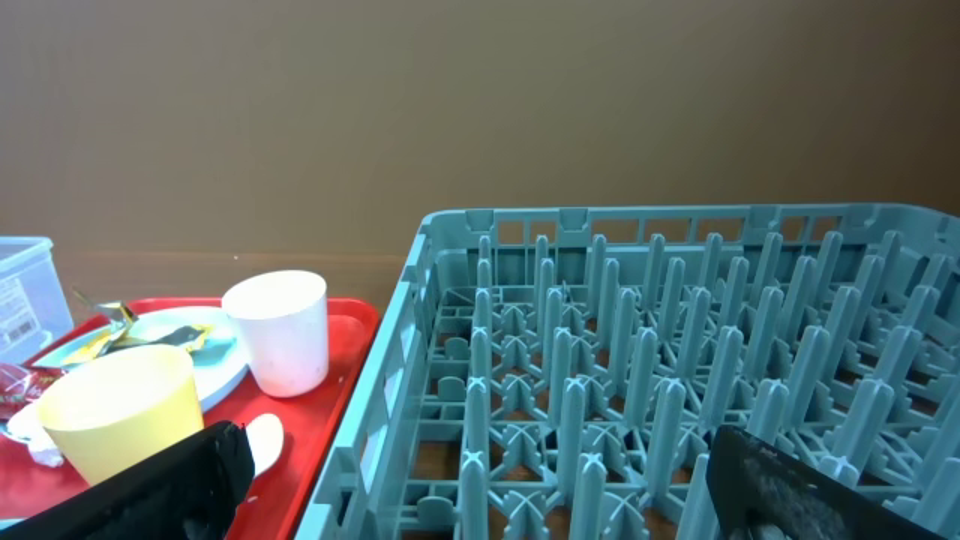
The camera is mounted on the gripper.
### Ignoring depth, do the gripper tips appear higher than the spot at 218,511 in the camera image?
yep

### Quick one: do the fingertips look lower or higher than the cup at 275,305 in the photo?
lower

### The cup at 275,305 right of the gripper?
nope

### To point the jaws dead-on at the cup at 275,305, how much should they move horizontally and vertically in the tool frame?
left 15.5 centimetres, then down 10.9 centimetres

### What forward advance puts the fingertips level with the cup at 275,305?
roughly 25.3 centimetres

